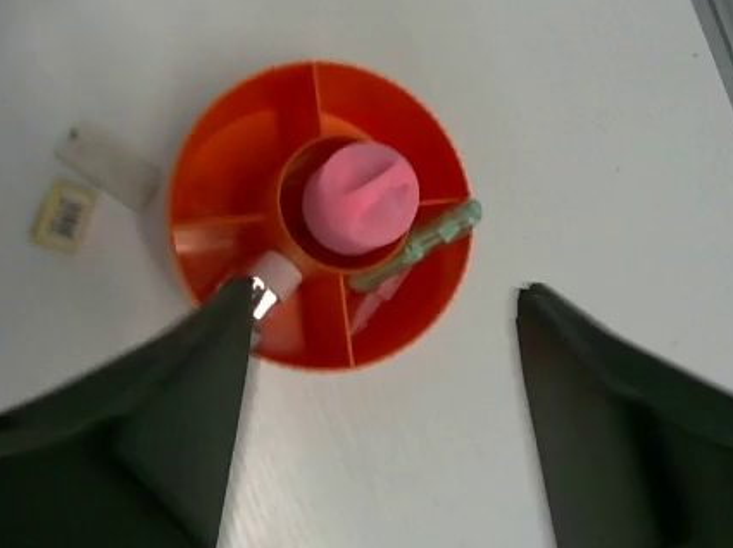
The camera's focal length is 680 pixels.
[INFO] closer one (the cylinder, the organiser): cylinder
[INFO] the cylinder grip opening (inches): 2.0
